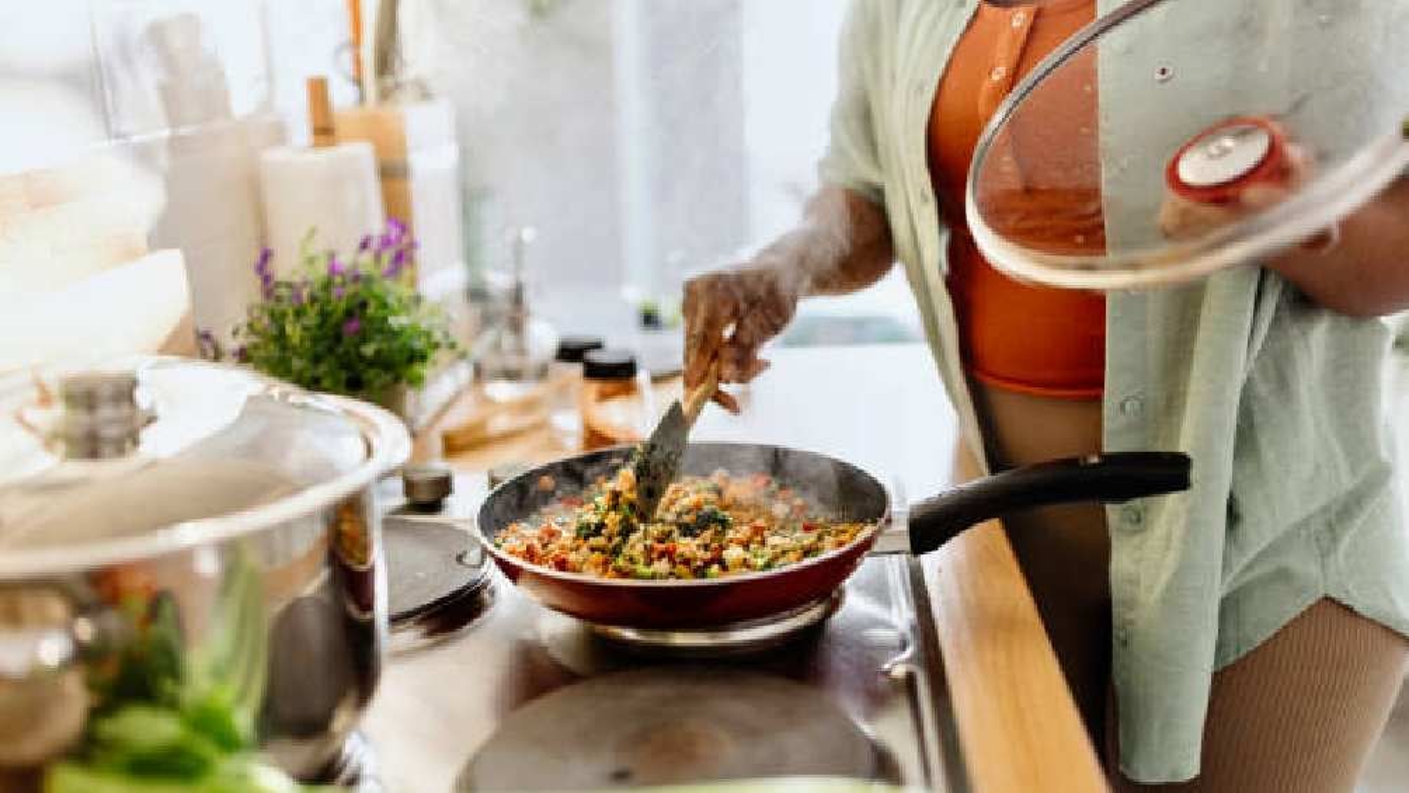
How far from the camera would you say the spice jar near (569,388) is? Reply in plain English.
The distance from the camera to the spice jar near (569,388) is 6.8 ft.
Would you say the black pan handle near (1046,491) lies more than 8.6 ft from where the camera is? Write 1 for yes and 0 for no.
0
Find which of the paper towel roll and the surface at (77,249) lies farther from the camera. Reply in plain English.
Ranking the paper towel roll and the surface at (77,249) by depth, the farther comes out as the paper towel roll.
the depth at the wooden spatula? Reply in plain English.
The camera sees the wooden spatula at a depth of 4.5 ft.
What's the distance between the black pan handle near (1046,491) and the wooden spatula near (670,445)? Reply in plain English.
Between the black pan handle near (1046,491) and the wooden spatula near (670,445), the distance is 0.8 ft.
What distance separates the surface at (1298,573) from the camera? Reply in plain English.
Measured from the camera, the surface at (1298,573) is 4.7 ft away.
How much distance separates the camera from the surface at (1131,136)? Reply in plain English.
The picture puts the surface at (1131,136) at a depth of 3.9 ft.
